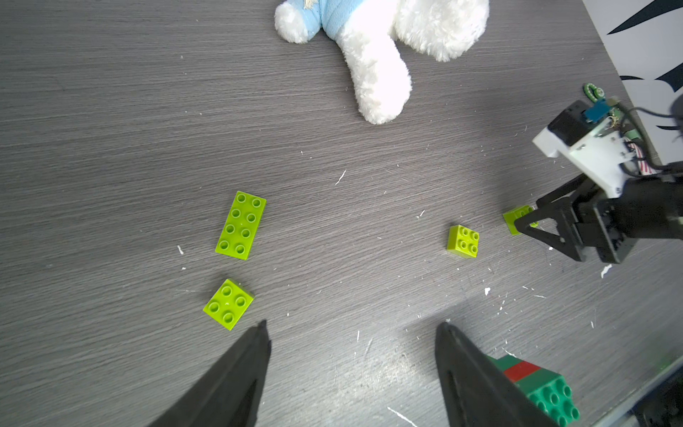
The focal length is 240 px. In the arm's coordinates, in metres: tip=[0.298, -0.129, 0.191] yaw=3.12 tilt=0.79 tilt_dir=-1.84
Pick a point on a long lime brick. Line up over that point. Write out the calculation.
Long lime brick: pixel (241, 224)
Spot straight below the gripper: (308, 302)
Gap right in the image: about -0.075 m
Gap up in the image: about 0.074 m
Image right, in the arm's axes = (cos(yaw), sin(yaw)) = (cos(3.12), sin(3.12)) = (-1.000, 0.022)
Image up, in the arm's axes = (-sin(yaw), cos(yaw)) = (-0.022, -1.000)
Move = gap right * image right + gap up * image up = -0.075 * (-1.000, 0.022) + 0.074 * (-0.022, -1.000) = (0.073, -0.076) m
Goal = tip + move = (0.298, -0.129) + (0.073, -0.076) = (0.371, -0.205) m
Length of the move = sqrt(0.073^2 + (-0.076)^2) = 0.105 m
Lined up to begin with (within 0.02 m)? 0.105 >= 0.02, so no
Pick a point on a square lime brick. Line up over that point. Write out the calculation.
Square lime brick: pixel (228, 303)
Spot straight below the gripper: (308, 302)
Gap right in the image: about -0.076 m
Gap up in the image: about 0.002 m
Image right, in the arm's axes = (cos(yaw), sin(yaw)) = (cos(3.12), sin(3.12)) = (-1.000, 0.022)
Image up, in the arm's axes = (-sin(yaw), cos(yaw)) = (-0.022, -1.000)
Move = gap right * image right + gap up * image up = -0.076 * (-1.000, 0.022) + 0.002 * (-0.022, -1.000) = (0.076, -0.004) m
Goal = tip + move = (0.298, -0.129) + (0.076, -0.004) = (0.374, -0.133) m
Length of the move = sqrt(0.076^2 + (-0.004)^2) = 0.076 m
Lined up to begin with (within 0.02 m)? 0.076 >= 0.02, so no
